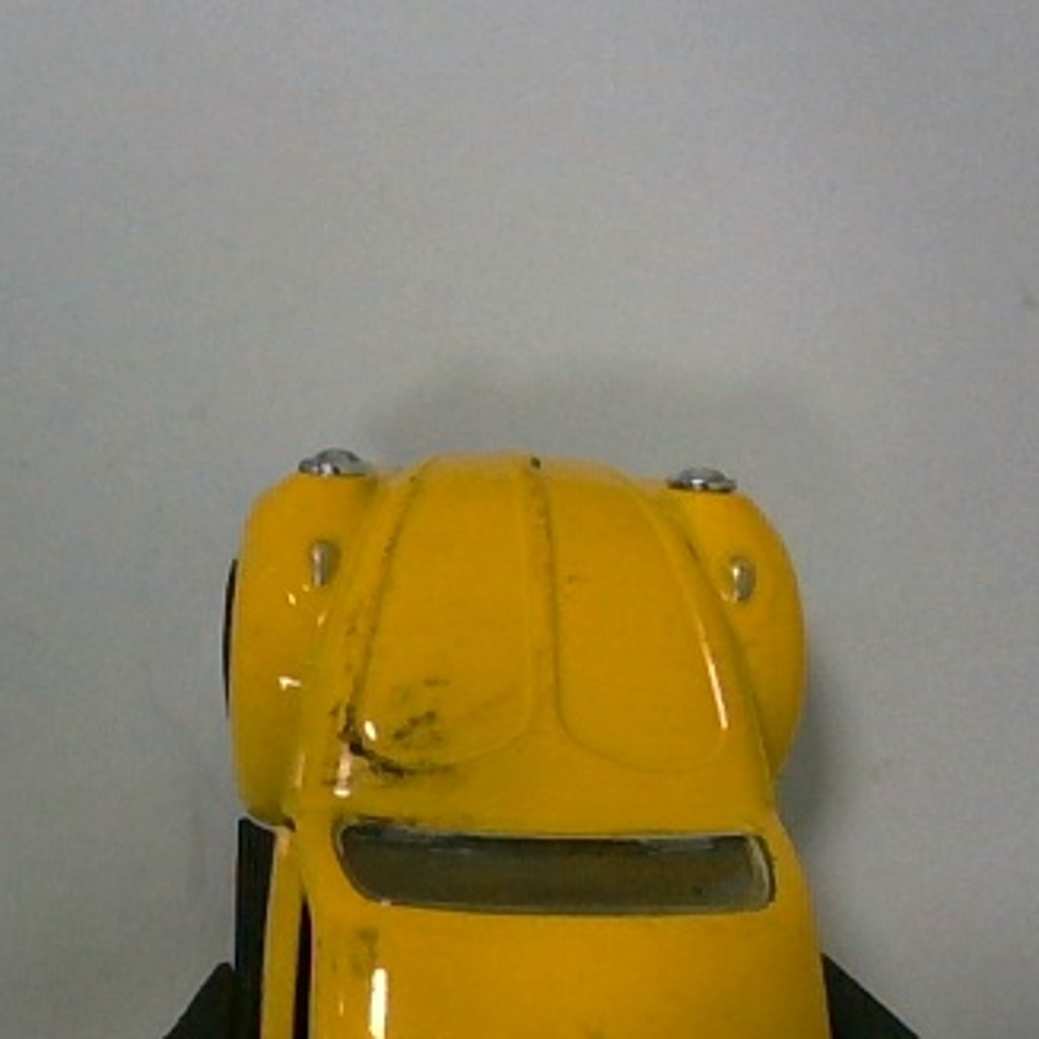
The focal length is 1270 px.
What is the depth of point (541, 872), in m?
0.08
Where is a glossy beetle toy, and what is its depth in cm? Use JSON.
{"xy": [544, 878], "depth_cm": 8.3}
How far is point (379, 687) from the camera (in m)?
0.09
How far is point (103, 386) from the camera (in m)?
0.14
